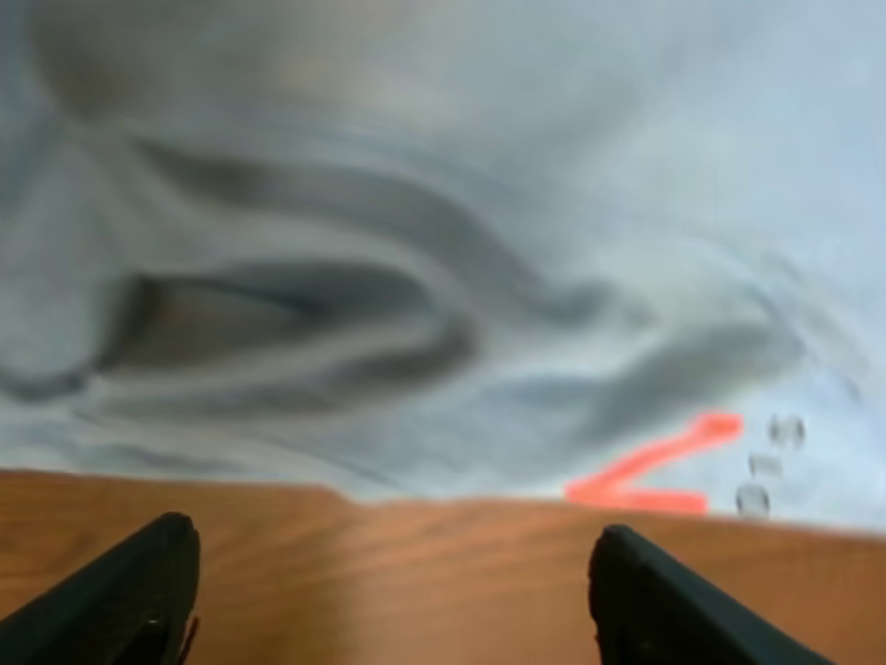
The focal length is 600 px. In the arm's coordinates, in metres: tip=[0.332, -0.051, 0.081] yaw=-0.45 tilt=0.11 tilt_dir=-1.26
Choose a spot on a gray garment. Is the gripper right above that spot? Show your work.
Gray garment: at (309, 259)
Spot straight below the gripper: (375, 304)
Error right in the picture ≈ -0.018 m
Error up in the picture ≈ 0.011 m
Picture right, in the arm's axes = (cos(yaw), sin(yaw)) = (cos(-0.45), sin(-0.45)) = (0.900, -0.435)
Picture up, in the arm's axes = (-sin(yaw), cos(yaw)) = (0.435, 0.900)
Move = error right × picture right + error up × picture up = -0.018 × (0.900, -0.435) + 0.011 × (0.435, 0.900) = (-0.011, 0.018) m
Goal = tip + move = (0.332, -0.051) + (-0.011, 0.018) = (0.321, -0.033) m
Distance to move = √((-0.011)² + 0.018²) = 0.021 m
Lined up (within 0.02 m)? 0.021 ≥ 0.02, so no
